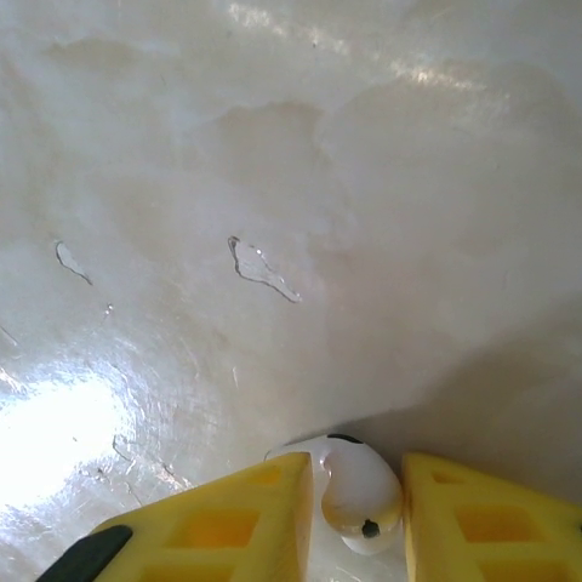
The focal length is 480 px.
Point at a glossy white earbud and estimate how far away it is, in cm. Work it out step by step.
Location: (363, 491)
Edges: (308, 440), (397, 536)
Apparent size = sqrt((397 - 308)**2 + (536 - 440)**2) = 131 px
True size ~ 2.5 cm
Depth = focal length * true size / apparent size = 480 * 2.5 / 131 = 9.2 cm
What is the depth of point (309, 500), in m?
0.088
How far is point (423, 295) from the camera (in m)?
0.077
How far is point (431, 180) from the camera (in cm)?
7.0
